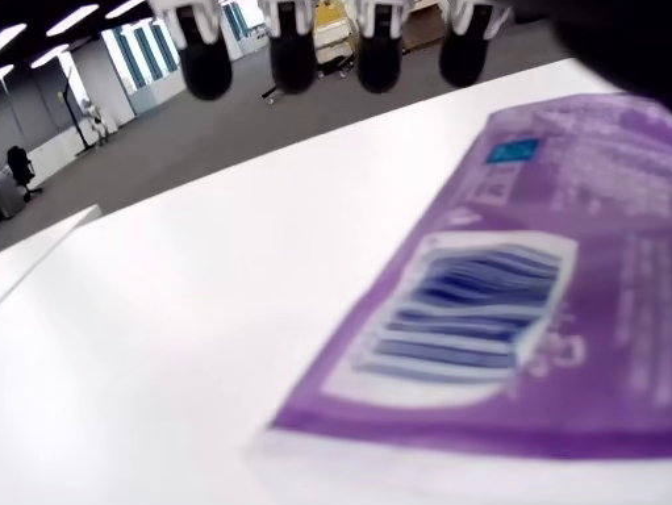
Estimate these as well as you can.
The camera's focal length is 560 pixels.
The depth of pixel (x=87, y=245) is 48.6cm.
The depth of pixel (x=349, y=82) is 366.7cm.
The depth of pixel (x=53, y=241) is 56.4cm.
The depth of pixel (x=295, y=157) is 44.6cm.
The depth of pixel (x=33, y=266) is 51.5cm.
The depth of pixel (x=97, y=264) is 41.2cm.
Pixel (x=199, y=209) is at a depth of 42.5cm.
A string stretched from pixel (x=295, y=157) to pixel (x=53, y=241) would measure 32.3cm.
